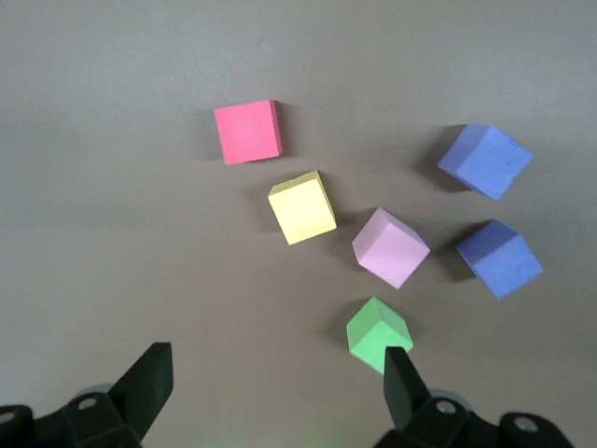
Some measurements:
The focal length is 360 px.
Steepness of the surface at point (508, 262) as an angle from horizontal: 1°
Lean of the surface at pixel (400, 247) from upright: 89°
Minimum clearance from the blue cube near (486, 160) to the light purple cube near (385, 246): 7.4 centimetres
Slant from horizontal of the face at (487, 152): 0°
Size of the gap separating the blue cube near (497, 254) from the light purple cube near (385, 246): 5.7 centimetres
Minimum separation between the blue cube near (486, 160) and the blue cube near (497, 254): 4.9 centimetres
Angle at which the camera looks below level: 72°
